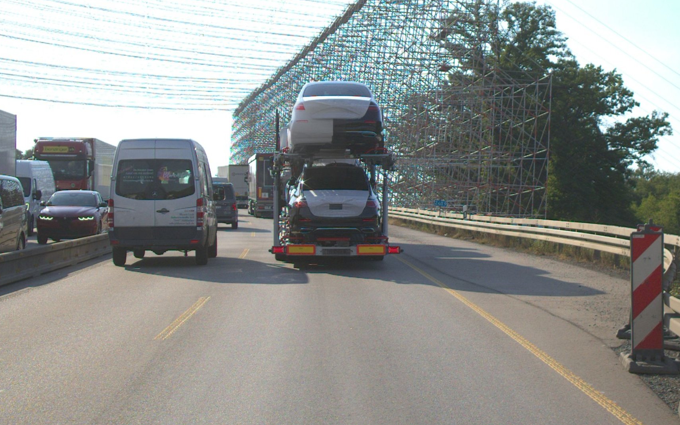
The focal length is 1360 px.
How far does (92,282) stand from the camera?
74.7ft

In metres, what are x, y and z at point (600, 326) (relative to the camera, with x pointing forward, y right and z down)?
(15.76, 3.03, 1.32)

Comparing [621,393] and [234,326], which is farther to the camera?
[234,326]

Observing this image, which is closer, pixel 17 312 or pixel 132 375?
pixel 132 375

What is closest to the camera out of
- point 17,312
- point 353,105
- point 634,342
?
point 634,342

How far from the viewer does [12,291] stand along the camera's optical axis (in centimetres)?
2073

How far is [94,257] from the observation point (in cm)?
2929

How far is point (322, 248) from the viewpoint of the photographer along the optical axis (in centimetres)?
2638

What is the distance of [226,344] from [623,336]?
437cm

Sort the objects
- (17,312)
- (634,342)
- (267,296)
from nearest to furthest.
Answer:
1. (634,342)
2. (17,312)
3. (267,296)

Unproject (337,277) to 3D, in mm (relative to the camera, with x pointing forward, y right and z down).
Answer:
(24468, -49, 1158)

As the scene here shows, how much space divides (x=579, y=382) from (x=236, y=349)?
11.8ft

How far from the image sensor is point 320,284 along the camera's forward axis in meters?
22.3

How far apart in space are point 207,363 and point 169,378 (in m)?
1.03

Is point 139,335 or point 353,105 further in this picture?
point 353,105

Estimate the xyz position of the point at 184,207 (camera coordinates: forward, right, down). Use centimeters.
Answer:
(2693, -307, -10)

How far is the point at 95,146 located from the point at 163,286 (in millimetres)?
39229

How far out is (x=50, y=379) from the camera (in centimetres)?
1085

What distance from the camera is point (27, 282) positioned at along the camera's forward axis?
22.6 meters

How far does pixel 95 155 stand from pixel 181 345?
47.2m

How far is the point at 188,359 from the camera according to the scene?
40.7 ft

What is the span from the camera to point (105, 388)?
10.6 m

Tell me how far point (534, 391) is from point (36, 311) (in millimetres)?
8561
